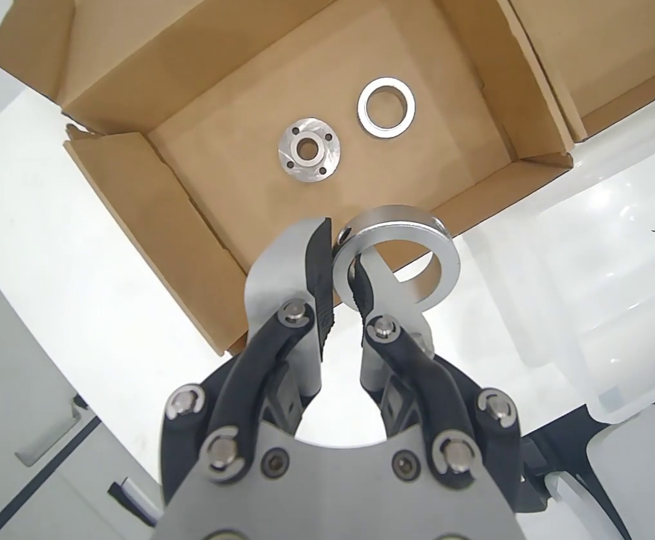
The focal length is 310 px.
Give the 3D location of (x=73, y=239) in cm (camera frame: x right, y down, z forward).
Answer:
(-26.1, -3.0, 31.5)

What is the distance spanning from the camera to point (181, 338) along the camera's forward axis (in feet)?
1.104

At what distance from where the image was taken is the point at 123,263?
31.8cm

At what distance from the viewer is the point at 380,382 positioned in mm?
89

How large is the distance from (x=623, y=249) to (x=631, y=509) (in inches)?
12.22

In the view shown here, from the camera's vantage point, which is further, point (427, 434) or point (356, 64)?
point (356, 64)

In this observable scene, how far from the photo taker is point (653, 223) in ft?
0.912

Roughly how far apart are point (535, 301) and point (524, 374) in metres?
0.085

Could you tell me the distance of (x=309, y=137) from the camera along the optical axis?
0.257 meters

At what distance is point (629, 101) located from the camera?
0.219 metres

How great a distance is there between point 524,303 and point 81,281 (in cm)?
46.2

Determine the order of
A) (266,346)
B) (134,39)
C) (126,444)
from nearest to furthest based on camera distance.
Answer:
(266,346), (134,39), (126,444)

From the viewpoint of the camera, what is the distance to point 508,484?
62 millimetres

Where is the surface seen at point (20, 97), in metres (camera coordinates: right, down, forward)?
(-0.307, -0.170, 0.284)

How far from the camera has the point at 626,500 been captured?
33.2cm

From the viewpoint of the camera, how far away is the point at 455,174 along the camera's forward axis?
275 millimetres

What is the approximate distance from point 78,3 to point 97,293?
317mm

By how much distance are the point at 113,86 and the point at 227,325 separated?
0.208m

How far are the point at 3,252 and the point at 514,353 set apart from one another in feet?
1.835

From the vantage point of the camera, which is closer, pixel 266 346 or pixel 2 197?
pixel 266 346

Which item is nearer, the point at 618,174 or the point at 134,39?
the point at 134,39

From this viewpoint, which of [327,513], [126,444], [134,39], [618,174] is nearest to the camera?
[327,513]

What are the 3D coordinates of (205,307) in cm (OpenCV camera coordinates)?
(-10.1, 3.1, 26.2)
